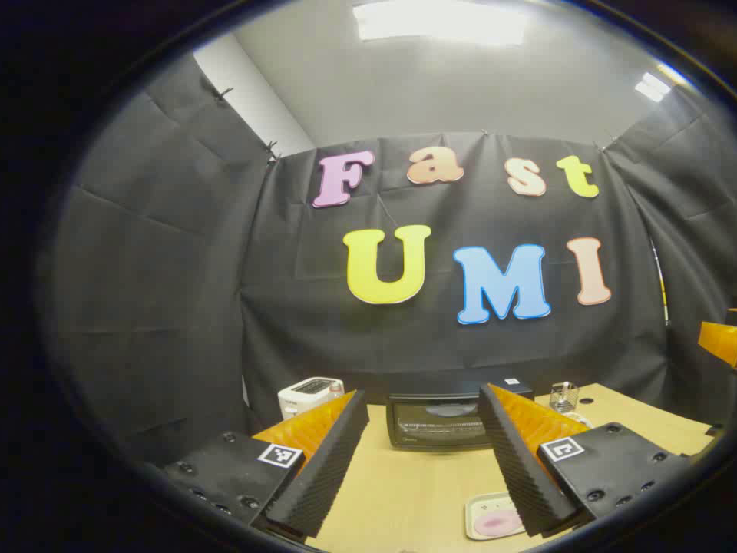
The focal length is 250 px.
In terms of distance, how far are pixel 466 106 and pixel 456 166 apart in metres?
1.716

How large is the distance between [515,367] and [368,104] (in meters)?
2.965

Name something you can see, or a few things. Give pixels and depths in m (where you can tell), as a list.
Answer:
- wooden table [414, 484]
- white toaster [310, 393]: 0.636 m
- black electric oven [435, 421]: 0.495 m

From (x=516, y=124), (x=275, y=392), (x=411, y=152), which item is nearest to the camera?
(x=275, y=392)

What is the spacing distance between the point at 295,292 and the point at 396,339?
18.49 inches

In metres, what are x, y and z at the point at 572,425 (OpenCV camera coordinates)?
(0.086, 0.078, 0.060)

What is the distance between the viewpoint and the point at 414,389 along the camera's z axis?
22.33 inches

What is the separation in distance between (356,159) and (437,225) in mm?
646

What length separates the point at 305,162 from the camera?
1263 millimetres

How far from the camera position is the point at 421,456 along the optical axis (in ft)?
1.565

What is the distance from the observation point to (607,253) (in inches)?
27.57

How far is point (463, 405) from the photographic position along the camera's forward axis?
18.62 inches

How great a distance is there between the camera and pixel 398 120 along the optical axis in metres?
2.227

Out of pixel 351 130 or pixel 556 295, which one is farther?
pixel 351 130

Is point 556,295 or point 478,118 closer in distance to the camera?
point 556,295

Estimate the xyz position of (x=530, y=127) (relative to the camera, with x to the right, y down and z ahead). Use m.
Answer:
(1.625, -1.878, 1.748)

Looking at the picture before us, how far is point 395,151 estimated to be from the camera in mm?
1150

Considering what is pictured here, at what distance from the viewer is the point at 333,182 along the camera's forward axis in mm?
1178
